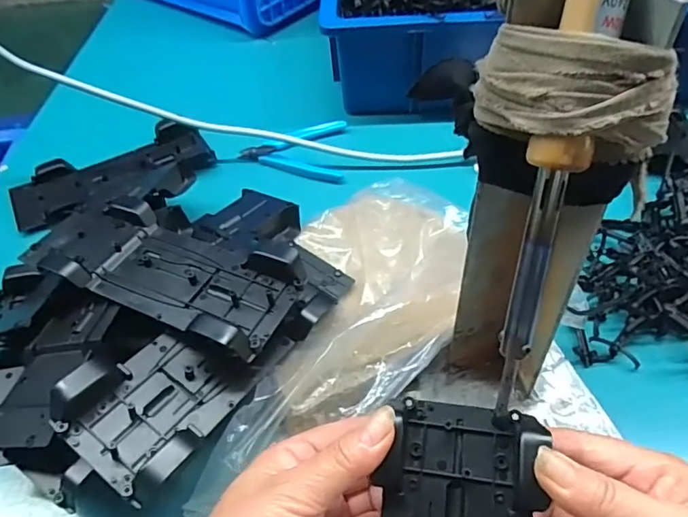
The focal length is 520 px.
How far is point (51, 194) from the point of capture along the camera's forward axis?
50.6 centimetres

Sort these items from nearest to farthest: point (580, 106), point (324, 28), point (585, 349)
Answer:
1. point (580, 106)
2. point (585, 349)
3. point (324, 28)

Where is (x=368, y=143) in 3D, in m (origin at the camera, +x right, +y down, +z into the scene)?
(0.026, -0.122, 0.555)

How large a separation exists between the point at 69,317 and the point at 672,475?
35.2 centimetres

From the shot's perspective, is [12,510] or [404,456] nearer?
[404,456]

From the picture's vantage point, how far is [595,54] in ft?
0.582

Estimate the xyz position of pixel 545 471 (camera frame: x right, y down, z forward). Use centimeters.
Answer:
(8.5, 9.0, 22.1)

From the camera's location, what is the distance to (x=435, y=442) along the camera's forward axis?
257mm

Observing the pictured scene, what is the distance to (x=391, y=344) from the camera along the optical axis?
345 millimetres

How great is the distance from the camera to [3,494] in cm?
32.9

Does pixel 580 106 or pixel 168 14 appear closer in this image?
pixel 580 106

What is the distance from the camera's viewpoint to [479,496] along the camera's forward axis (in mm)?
246

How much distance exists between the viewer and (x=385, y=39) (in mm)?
530

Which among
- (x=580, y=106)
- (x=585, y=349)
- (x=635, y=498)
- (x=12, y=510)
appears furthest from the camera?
(x=585, y=349)

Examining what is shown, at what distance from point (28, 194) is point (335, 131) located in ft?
1.019

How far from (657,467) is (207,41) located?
69.4 centimetres

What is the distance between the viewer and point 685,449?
322 mm

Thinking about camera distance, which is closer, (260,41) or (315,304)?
(315,304)

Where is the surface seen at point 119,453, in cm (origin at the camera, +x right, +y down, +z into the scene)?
(-12.0, 10.4, 28.0)

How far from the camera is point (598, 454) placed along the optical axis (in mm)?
243

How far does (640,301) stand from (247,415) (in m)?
0.277

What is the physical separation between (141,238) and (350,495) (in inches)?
8.92

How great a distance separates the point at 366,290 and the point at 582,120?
0.680 ft
